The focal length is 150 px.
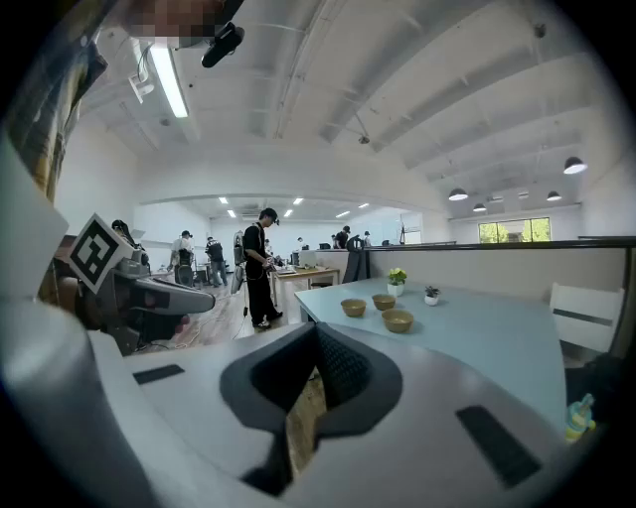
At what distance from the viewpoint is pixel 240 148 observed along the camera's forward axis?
94.29 inches

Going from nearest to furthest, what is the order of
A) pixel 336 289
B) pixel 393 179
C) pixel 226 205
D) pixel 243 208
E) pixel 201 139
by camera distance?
1. pixel 336 289
2. pixel 201 139
3. pixel 393 179
4. pixel 226 205
5. pixel 243 208

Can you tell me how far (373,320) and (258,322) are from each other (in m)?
1.873

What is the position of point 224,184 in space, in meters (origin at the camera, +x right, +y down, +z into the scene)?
(-1.703, -1.171, 2.301)

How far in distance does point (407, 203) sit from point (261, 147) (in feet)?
13.782

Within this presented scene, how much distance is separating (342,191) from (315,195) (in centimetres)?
66.0

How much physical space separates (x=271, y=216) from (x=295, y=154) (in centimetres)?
169.0

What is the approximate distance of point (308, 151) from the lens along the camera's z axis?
292.0 centimetres

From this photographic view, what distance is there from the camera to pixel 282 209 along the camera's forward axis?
5.366m

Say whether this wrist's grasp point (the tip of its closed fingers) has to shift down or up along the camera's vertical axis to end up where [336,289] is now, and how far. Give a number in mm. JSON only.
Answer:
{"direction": "down", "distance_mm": 224}

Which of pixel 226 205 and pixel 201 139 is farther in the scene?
pixel 226 205

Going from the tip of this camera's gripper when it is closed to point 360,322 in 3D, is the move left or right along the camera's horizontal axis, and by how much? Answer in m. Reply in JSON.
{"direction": "right", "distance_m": 0.163}

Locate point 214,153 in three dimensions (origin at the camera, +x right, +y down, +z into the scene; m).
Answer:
(-1.982, -1.819, 2.197)

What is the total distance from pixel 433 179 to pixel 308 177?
4.117 m

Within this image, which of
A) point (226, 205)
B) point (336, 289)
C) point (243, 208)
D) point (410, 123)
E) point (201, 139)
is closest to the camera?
point (336, 289)

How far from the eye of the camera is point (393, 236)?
200.68 inches

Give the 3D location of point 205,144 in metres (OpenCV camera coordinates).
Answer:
(-2.201, -2.034, 2.115)

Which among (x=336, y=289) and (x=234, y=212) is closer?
(x=336, y=289)

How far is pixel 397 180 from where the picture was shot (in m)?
3.863

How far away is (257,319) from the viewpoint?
1883mm

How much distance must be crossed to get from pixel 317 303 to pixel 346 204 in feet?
16.516

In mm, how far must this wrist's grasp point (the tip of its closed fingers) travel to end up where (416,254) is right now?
1096

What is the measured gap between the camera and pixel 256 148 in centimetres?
251.4

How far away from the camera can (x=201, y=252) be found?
15.121ft

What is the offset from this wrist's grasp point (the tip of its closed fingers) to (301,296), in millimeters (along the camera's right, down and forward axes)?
(-99, 242, 794)

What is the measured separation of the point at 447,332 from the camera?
0.348 m

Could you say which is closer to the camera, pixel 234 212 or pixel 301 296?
pixel 301 296
